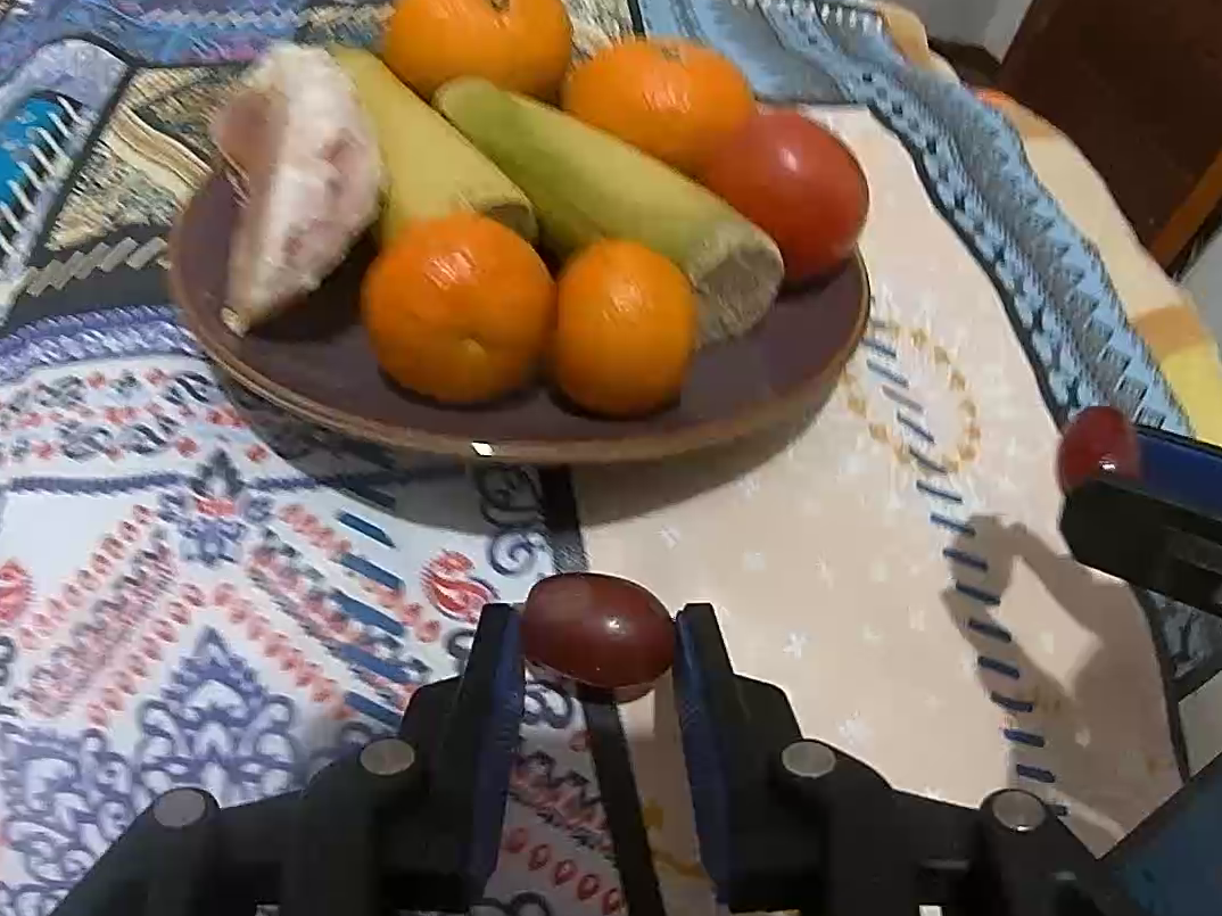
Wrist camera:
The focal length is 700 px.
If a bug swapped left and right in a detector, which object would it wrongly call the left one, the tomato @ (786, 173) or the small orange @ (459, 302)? the tomato
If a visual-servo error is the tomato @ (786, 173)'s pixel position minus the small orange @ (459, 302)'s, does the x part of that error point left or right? right
